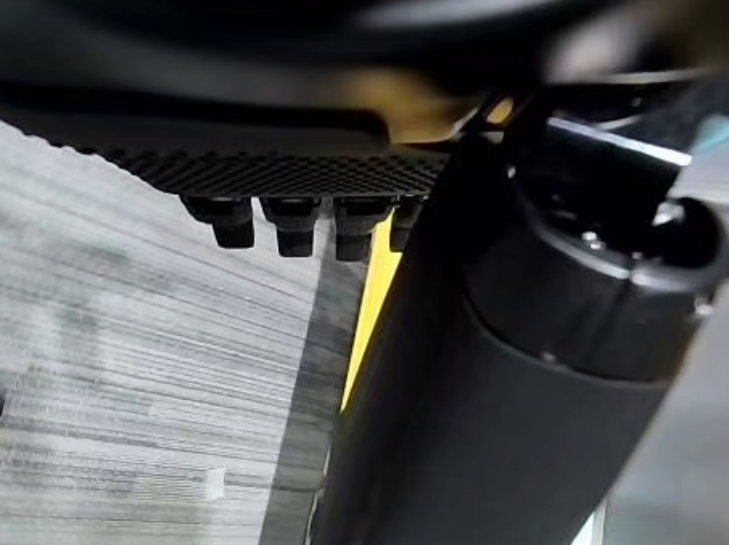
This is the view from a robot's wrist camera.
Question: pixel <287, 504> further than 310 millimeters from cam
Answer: Yes

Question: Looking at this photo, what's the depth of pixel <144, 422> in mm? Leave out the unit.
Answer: 601

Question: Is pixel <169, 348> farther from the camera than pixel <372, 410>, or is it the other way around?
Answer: pixel <169, 348>

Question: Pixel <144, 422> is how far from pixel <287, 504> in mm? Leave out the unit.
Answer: 270

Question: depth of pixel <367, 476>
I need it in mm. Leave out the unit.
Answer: 78

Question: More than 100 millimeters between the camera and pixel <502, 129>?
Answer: No

